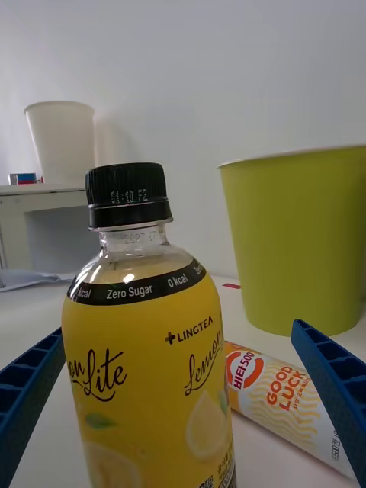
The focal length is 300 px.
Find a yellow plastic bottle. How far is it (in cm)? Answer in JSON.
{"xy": [149, 358], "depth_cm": 9.4}
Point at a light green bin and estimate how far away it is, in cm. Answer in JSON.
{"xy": [298, 240], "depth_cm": 34.9}
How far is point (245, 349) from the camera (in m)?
0.269
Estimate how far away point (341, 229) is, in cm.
34.4
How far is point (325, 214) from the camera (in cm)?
33.6
